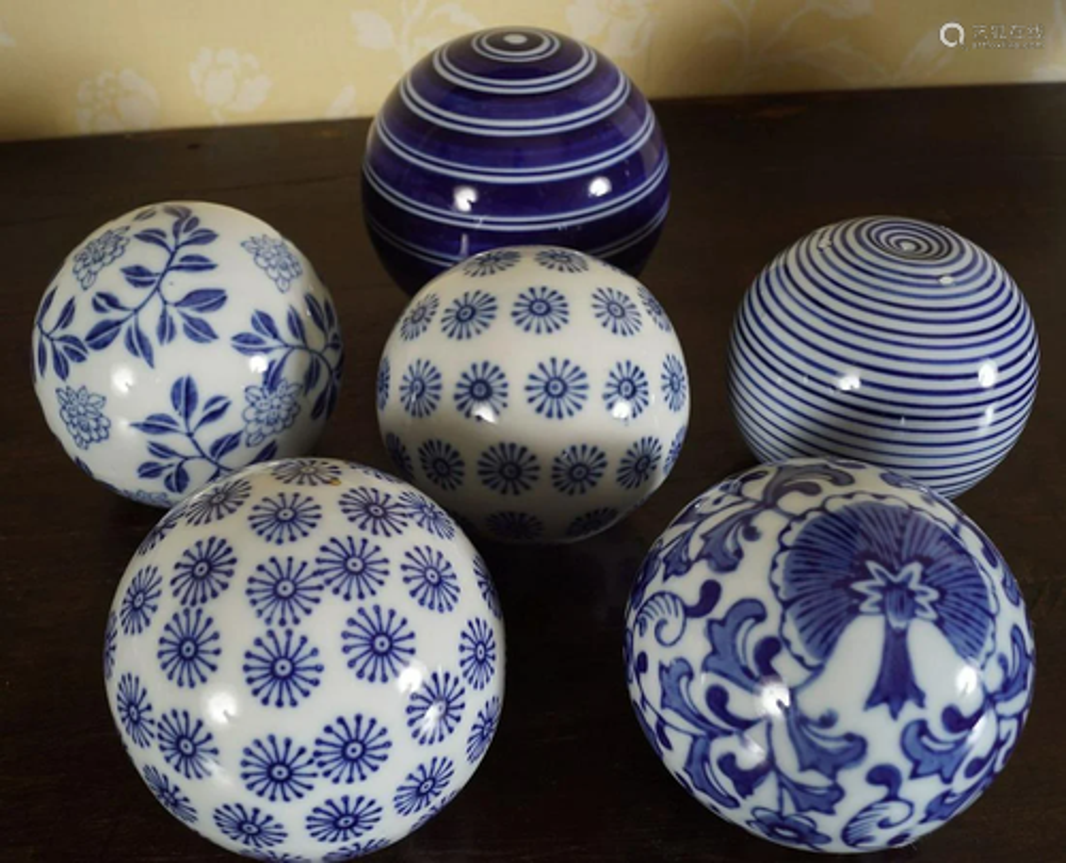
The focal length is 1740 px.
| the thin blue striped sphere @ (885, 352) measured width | 4 inches. |
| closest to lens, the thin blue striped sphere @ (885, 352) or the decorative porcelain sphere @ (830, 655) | The decorative porcelain sphere. |
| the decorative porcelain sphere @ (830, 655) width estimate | 4 inches. |
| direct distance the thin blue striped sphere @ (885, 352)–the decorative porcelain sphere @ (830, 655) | 5 inches. |
